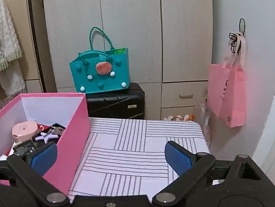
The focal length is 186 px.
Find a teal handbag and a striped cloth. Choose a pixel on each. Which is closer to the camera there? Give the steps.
Teal handbag: pixel (100, 71), depth ≈ 93.4 cm
Striped cloth: pixel (138, 154), depth ≈ 40.8 cm
Comparison: 40.8 < 93.4
Closer: striped cloth
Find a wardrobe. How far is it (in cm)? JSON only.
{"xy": [125, 4], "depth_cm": 95.9}
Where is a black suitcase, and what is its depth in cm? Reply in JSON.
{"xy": [116, 104], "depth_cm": 99.1}
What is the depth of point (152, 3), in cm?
94.5
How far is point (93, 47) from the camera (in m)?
1.08
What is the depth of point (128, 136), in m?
0.47
